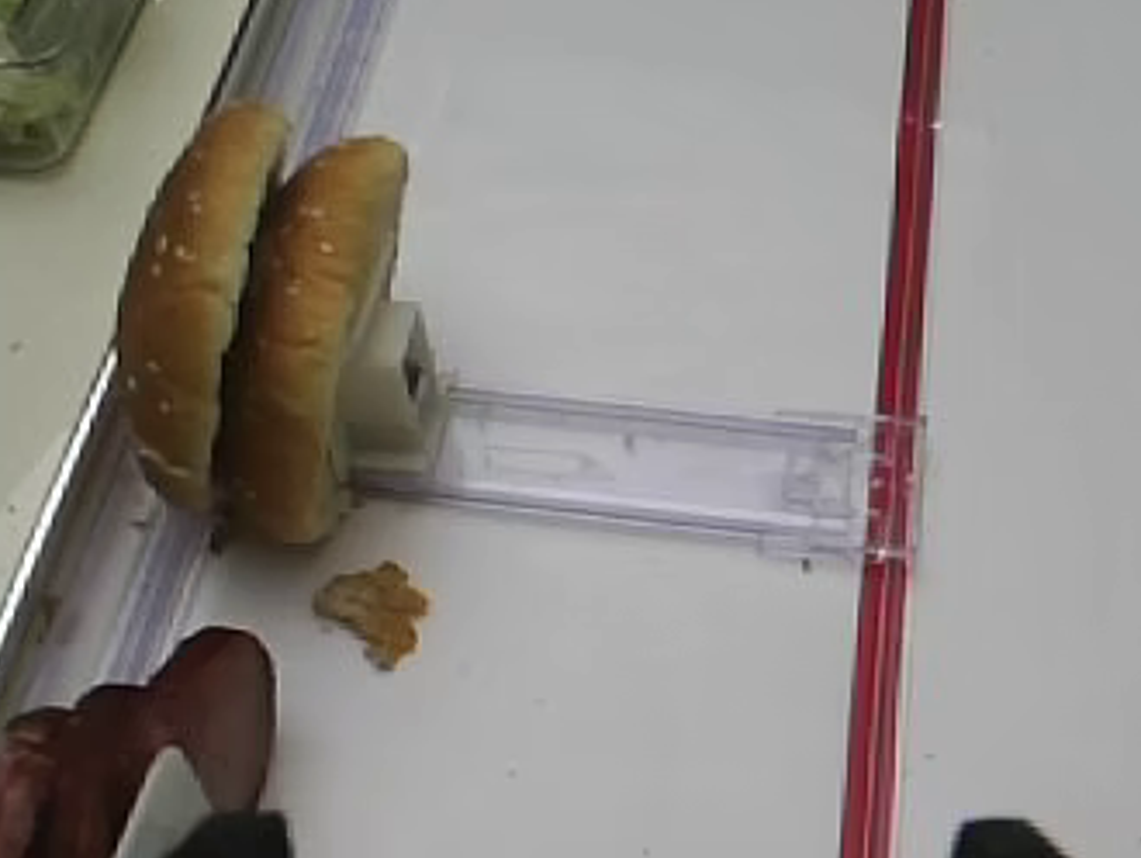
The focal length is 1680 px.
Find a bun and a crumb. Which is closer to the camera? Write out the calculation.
Bun: pixel (188, 264), depth ≈ 32.0 cm
Crumb: pixel (375, 603), depth ≈ 38.3 cm
Comparison: 32.0 < 38.3
Closer: bun
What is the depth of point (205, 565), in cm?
39.2
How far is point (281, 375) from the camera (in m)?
0.337
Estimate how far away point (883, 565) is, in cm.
38.7
